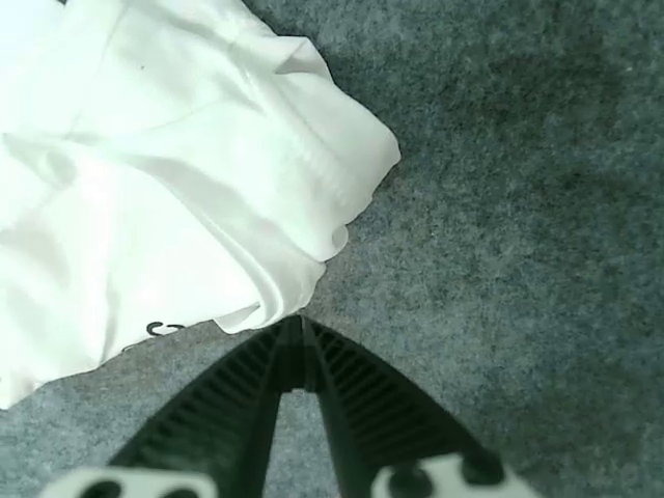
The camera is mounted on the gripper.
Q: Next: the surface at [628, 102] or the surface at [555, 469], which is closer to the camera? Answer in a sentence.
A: The surface at [628, 102] is nearer.
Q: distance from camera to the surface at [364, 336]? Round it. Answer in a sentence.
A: The camera is 0.21 m from the surface at [364, 336].
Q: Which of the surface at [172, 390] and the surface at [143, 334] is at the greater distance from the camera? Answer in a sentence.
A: The surface at [172, 390], it's more distant.
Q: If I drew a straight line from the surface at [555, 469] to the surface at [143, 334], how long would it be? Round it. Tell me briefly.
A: Estimated: 0.20 m.
